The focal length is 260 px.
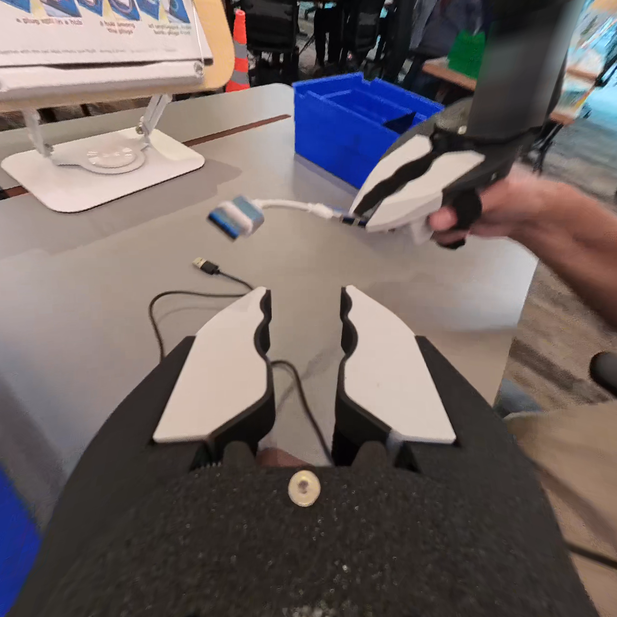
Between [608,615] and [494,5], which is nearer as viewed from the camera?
[494,5]

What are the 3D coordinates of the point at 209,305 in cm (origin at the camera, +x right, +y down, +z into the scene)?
(-10.6, -0.4, 27.6)

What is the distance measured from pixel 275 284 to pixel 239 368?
0.762 ft

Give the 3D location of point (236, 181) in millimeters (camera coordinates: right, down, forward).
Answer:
(-116, -206, 417)

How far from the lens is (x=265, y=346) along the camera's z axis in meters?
0.105

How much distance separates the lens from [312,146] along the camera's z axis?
1.522ft

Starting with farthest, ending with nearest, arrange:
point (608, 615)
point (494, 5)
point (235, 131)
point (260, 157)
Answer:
point (235, 131) > point (260, 157) > point (608, 615) > point (494, 5)

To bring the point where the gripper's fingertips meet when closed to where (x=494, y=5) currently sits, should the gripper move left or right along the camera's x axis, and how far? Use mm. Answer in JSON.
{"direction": "right", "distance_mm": 115}

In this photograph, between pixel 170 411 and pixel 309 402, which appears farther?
pixel 309 402

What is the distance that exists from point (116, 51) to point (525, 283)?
22.63 inches

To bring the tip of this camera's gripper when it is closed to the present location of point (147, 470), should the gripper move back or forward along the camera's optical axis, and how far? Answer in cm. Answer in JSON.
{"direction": "back", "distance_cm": 8.8}

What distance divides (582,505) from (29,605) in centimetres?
38.8

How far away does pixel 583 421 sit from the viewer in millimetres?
275

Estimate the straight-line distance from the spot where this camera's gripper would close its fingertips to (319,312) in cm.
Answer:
15.0

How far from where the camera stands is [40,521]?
16.3 centimetres

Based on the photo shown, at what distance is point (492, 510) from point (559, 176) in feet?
12.434

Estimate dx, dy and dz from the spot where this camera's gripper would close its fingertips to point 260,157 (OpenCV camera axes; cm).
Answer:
(-8.6, -26.5, 32.9)

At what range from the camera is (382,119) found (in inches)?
21.00

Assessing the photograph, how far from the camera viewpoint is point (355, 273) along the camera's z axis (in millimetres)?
337

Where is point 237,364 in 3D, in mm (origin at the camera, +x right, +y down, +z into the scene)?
(-22, 18, 81)

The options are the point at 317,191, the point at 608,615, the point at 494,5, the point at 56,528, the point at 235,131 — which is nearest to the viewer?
the point at 56,528

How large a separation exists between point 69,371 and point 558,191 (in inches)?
17.81

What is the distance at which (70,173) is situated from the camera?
35.9 centimetres

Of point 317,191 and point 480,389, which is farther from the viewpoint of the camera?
point 317,191

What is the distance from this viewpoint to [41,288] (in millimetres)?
256

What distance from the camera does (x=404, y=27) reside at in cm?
164.6

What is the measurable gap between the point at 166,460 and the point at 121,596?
0.022m
